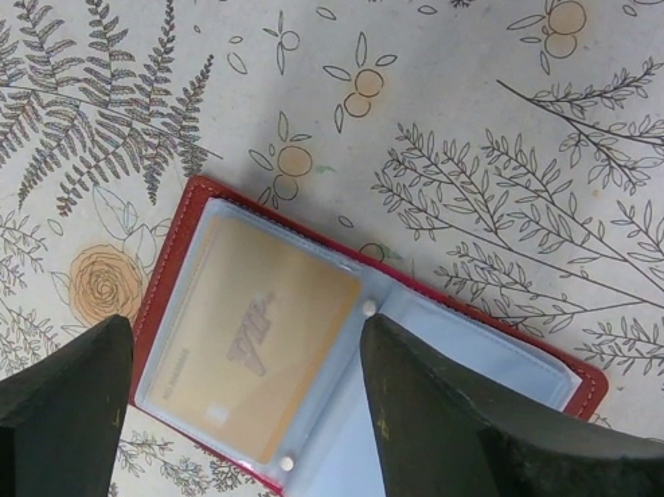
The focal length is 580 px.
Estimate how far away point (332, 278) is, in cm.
20.4
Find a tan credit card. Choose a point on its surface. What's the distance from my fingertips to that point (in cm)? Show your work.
Where the fingertips would meet: pixel (245, 328), depth ≈ 14.9 cm
Tan credit card: pixel (269, 297), depth ≈ 21.1 cm
Forward = object depth − fingertip depth = 21.1 − 14.9 = 6.2 cm
Right of the fingertips ≈ 0.8 cm
Down from the fingertips ≈ -0.3 cm
Total distance = √(forward² + right² + down²) = √(6.2² + 0.8² + (-0.3)²) = 6.3 cm
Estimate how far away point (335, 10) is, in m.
0.195
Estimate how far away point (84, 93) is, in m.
0.234
